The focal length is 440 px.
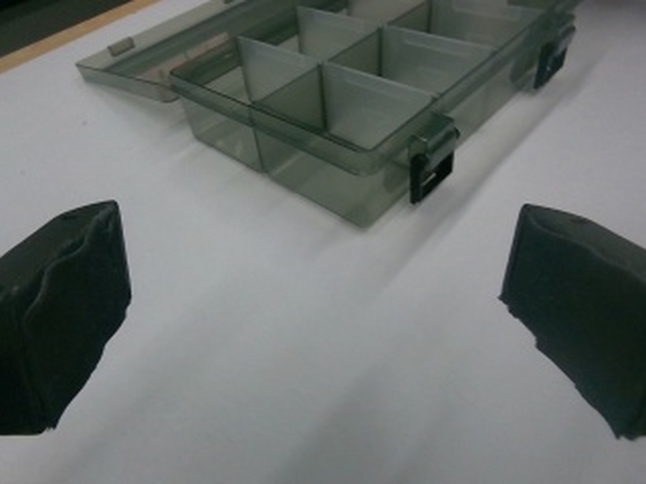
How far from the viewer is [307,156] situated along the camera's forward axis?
18.6cm

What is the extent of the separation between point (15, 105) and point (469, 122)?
0.307 m

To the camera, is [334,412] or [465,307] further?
[465,307]

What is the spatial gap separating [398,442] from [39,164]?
9.62 inches

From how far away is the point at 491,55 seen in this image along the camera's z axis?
20.1 centimetres

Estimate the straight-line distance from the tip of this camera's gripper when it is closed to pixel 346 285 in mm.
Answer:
62

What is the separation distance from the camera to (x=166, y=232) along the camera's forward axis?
0.199 m

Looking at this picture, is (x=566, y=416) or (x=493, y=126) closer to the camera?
(x=566, y=416)

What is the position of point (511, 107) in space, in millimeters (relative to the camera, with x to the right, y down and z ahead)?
(103, -73, 248)

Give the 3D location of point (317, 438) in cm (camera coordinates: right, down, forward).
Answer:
(-0.2, 6.1, 13.5)

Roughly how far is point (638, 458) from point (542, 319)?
0.073 meters

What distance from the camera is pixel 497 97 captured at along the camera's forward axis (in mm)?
233

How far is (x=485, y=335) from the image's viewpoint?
156mm

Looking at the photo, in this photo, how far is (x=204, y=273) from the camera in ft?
0.597

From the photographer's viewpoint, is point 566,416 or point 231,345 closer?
point 566,416

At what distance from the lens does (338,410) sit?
140 millimetres

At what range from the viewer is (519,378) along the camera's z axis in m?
0.146

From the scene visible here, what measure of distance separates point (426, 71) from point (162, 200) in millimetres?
152

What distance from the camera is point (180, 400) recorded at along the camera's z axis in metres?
0.145

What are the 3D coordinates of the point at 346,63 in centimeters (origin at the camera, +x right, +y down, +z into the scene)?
(1.2, -9.2, 22.6)

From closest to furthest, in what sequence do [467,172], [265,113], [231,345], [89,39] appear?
[231,345] < [265,113] < [467,172] < [89,39]

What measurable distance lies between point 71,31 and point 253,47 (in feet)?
1.075

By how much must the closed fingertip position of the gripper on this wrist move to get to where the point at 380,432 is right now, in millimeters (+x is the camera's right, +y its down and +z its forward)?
(17, 52, 22)

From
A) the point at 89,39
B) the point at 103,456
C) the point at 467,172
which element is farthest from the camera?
the point at 89,39

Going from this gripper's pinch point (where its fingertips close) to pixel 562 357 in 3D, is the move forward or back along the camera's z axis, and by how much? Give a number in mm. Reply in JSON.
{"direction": "back", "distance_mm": 26}

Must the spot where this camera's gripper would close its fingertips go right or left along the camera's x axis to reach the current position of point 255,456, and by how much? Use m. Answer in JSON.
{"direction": "left", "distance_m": 0.021}

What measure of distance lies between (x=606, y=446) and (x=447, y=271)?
0.072 metres
